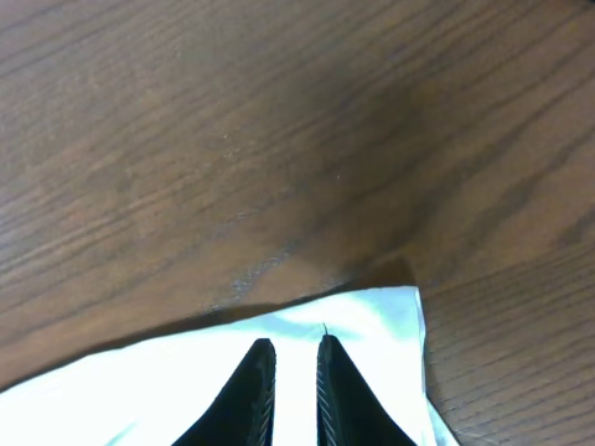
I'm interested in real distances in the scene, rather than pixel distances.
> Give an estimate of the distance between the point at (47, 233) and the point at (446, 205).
202 millimetres
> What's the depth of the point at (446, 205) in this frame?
170 millimetres
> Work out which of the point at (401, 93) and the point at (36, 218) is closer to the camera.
the point at (401, 93)
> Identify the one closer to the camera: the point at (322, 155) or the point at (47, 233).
the point at (322, 155)
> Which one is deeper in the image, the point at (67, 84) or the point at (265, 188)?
the point at (67, 84)
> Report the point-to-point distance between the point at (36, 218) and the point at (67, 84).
76 millimetres
